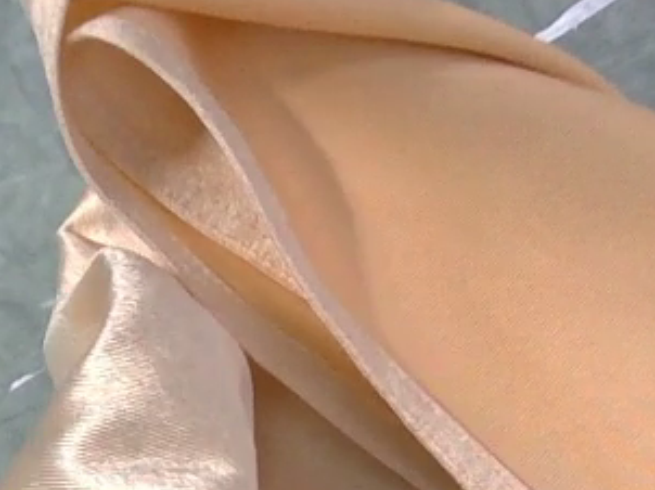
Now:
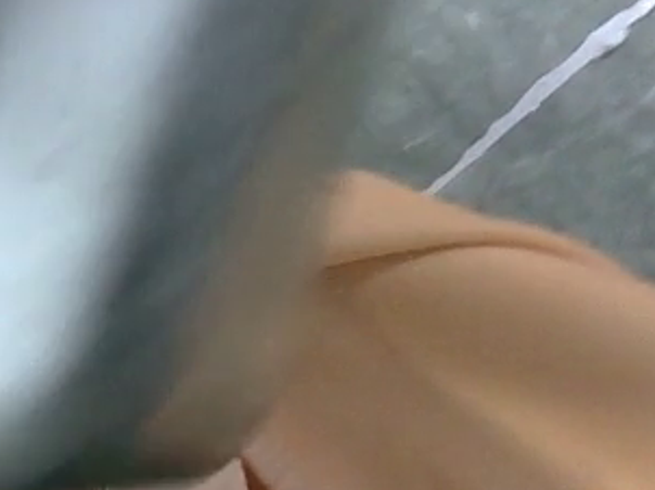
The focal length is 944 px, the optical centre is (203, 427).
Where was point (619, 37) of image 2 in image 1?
out of view
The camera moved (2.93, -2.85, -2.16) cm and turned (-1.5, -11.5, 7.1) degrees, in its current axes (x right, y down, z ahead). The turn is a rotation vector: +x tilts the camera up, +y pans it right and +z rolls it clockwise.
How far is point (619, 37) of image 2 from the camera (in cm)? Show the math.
Same point in image 1: out of view, so can't triangulate
Depth: about 16.9 cm
